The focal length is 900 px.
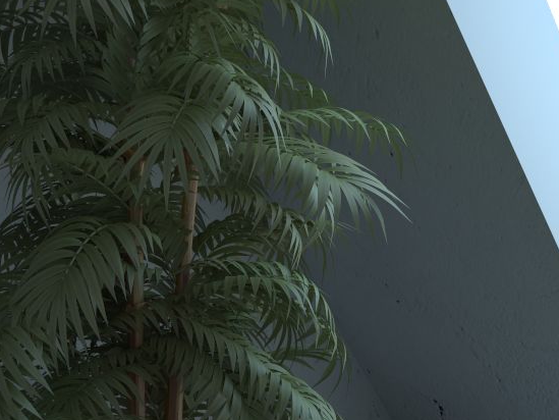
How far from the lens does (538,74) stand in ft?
7.14

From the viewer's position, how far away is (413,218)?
2553 millimetres

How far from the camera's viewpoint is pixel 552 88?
87.2 inches

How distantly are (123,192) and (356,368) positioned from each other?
6.70ft

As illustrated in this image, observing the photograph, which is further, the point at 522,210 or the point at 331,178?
the point at 522,210

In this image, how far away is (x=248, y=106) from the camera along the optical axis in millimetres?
1163

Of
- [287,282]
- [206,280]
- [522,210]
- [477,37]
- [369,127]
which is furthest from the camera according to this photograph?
[522,210]

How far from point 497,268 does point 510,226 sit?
0.19m

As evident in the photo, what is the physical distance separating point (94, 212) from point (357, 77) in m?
1.01

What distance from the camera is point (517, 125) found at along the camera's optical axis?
6.99 ft

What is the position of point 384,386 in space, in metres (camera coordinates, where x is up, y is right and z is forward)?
(-0.65, 0.39, 3.32)

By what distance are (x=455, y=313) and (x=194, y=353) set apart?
142 cm

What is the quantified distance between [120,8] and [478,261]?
157cm

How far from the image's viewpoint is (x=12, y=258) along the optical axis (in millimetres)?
1409

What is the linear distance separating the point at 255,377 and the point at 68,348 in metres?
0.29

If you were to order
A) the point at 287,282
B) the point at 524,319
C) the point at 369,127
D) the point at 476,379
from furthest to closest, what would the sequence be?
the point at 476,379
the point at 524,319
the point at 369,127
the point at 287,282

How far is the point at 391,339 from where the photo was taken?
3072 mm

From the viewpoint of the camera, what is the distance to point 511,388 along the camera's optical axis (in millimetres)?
2774

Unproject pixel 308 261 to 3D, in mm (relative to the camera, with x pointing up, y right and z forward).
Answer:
(-176, 99, 3108)

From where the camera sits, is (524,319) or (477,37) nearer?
(477,37)

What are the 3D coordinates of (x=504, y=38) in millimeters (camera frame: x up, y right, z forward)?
(404, 530, 2096)

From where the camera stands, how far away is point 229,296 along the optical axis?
1526mm
